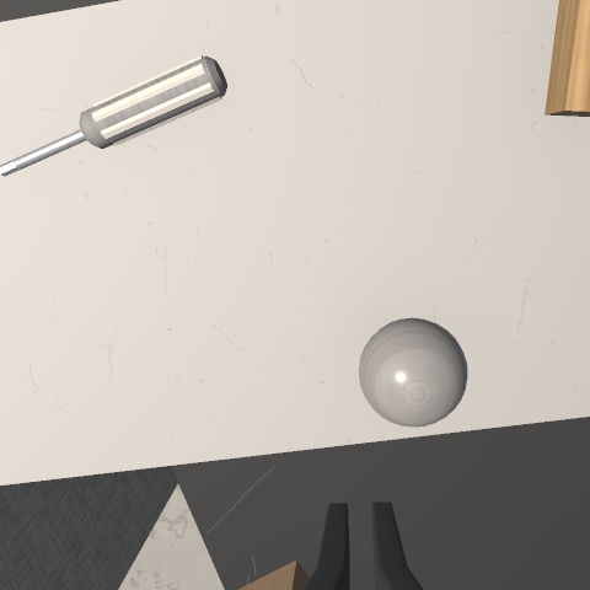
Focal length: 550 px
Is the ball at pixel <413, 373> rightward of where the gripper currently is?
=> Yes
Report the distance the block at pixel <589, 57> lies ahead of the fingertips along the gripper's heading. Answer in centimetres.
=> 13.5 cm
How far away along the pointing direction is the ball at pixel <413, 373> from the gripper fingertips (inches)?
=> 4.5 in
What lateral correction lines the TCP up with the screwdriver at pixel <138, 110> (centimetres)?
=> Left: 10.7 cm
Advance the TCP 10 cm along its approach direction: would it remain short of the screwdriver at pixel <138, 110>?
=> Yes
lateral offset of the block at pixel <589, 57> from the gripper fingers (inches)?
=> Right: 4.1 in
